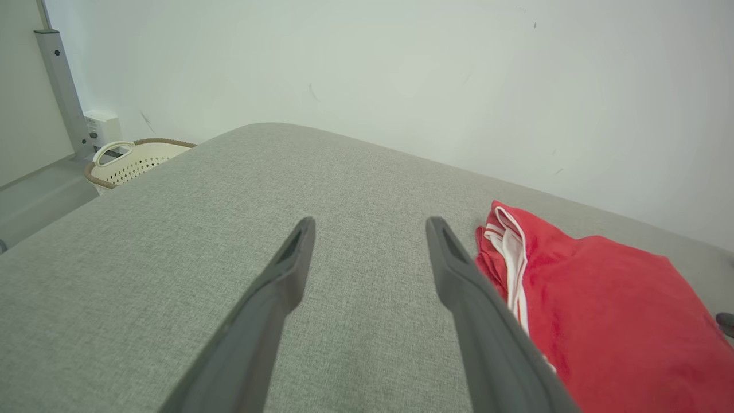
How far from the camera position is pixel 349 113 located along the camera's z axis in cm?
61.2

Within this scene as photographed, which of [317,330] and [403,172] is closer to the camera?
[317,330]

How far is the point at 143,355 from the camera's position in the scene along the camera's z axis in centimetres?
15.2

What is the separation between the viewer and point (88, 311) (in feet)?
0.54

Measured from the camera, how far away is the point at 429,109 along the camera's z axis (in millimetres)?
577

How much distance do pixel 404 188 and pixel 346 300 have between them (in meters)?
0.17

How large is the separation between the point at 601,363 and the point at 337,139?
15.84 inches

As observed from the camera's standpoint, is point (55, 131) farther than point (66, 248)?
Yes

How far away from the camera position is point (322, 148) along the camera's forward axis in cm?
40.0

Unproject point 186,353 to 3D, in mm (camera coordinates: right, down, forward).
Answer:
(-103, 90, 157)

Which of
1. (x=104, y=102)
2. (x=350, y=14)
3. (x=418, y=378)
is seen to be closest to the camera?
(x=418, y=378)

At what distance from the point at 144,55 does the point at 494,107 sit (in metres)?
0.80

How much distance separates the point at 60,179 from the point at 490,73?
104.7 centimetres

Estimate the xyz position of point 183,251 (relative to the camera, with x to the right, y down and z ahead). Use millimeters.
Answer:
(-138, 41, 211)

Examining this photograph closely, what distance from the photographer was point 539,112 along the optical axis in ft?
1.78

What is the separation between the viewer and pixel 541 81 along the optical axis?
516 millimetres

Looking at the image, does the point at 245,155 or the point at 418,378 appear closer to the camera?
the point at 418,378

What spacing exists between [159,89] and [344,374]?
31.64 inches

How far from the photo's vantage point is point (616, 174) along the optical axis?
566 mm

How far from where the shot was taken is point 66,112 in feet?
2.06

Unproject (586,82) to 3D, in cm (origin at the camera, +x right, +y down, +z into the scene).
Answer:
(41.2, -21.6, 50.2)

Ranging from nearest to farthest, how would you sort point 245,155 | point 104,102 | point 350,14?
point 245,155 < point 350,14 < point 104,102

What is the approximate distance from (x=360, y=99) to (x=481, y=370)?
0.59 m
